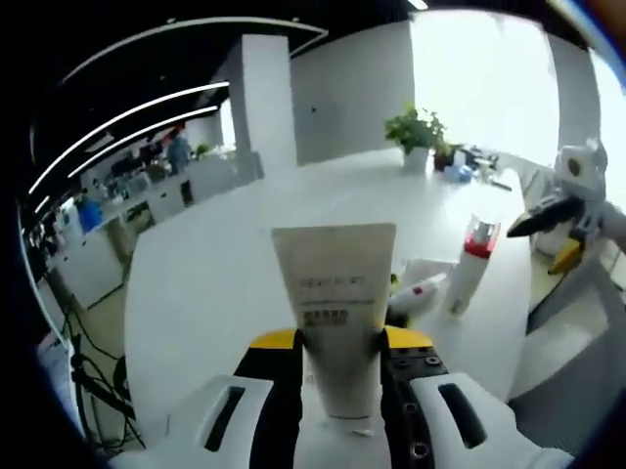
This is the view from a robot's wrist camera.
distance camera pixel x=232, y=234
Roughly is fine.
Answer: around 54 centimeters
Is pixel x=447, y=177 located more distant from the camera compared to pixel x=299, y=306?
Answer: yep
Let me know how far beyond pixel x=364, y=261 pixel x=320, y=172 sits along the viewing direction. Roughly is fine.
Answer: around 93 centimeters
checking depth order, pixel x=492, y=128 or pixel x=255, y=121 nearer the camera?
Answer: pixel x=492, y=128
